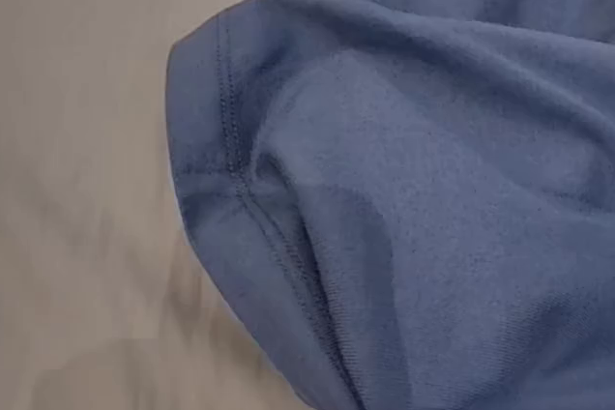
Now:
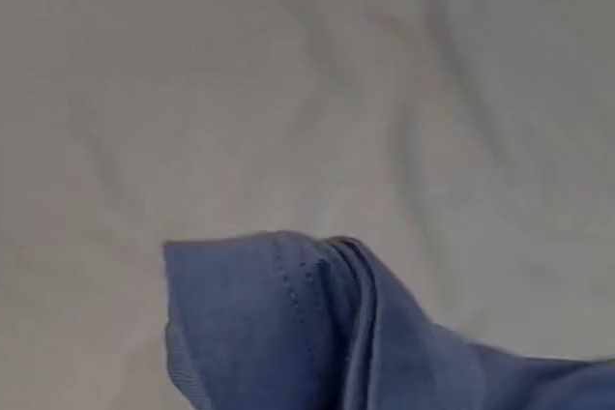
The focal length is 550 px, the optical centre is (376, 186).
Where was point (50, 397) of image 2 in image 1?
out of view
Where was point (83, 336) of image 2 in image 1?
out of view
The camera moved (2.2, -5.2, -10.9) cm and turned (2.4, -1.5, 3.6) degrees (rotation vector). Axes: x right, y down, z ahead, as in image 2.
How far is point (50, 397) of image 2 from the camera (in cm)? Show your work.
Match in image 1: out of view, so can't triangulate
Estimated depth ~ 25.5 cm
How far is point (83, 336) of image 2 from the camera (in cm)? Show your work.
Match in image 1: out of view, so can't triangulate
Estimated depth ~ 26.9 cm
